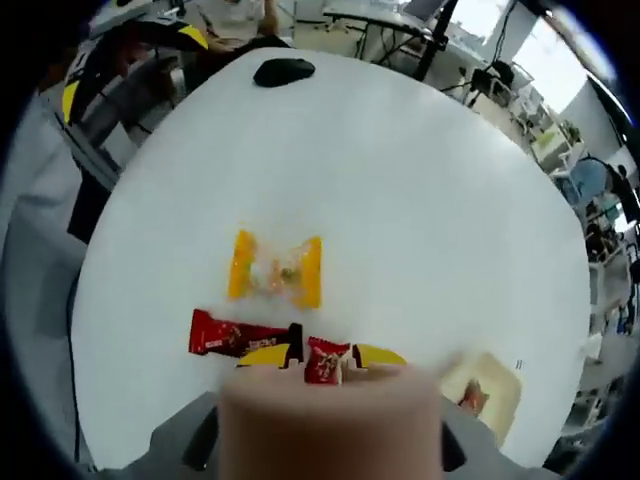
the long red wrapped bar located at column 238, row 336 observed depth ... 0.139m
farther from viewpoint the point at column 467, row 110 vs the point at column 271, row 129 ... The point at column 467, row 110
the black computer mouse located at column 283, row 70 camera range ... 0.238m
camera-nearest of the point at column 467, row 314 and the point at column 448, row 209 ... The point at column 467, row 314
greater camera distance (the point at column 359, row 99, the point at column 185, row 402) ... The point at column 359, row 99
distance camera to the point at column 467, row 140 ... 0.262m
